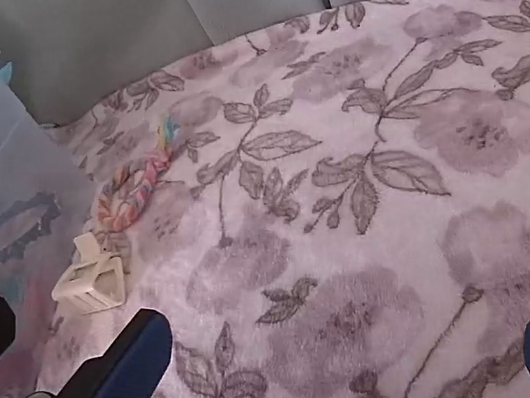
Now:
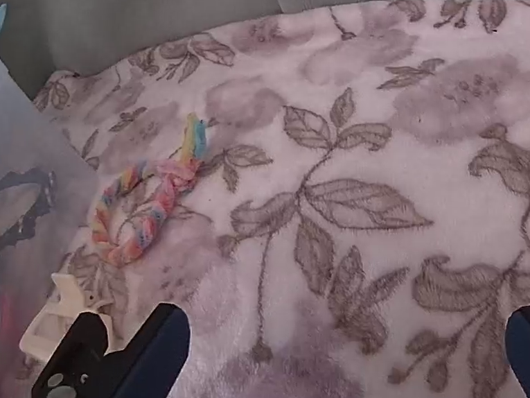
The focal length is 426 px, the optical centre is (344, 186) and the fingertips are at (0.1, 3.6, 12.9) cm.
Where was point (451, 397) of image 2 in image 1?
[343, 229]
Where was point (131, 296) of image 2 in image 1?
[133, 244]
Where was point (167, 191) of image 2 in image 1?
[151, 171]
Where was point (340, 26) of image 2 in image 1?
[254, 46]
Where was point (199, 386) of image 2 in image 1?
[187, 277]
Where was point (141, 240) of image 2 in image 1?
[137, 206]
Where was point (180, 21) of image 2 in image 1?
[140, 65]
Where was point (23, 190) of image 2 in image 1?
[31, 213]
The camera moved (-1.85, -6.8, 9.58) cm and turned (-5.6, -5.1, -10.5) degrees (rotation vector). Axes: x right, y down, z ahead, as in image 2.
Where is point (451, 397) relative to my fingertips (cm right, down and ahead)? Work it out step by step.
Same point in image 1: (343, 229)
Lens distortion: too large to triangulate
Estimated depth ≈ 12.6 cm
Right of the camera ≈ 3.6 cm
Down from the camera ≈ 7.0 cm
From the fingertips = (right, down, depth) - fingertips = (3.6, 7.0, 12.6) - (0.1, 3.6, 12.9) = (3.5, 3.4, -0.3) cm
Is that point where the fingertips would close? no
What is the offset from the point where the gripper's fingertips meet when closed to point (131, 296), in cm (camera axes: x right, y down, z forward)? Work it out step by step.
Same point in image 1: (133, 244)
Lens distortion: too large to triangulate
Estimated depth ≈ 19.4 cm
Right of the camera ≈ -10.9 cm
Down from the camera ≈ 5.7 cm
From the fingertips = (right, down, depth) - fingertips = (-10.9, 5.7, 19.4) - (0.1, 3.6, 12.9) = (-11.0, 2.1, 6.5) cm
Is that point where the fingertips would close? no
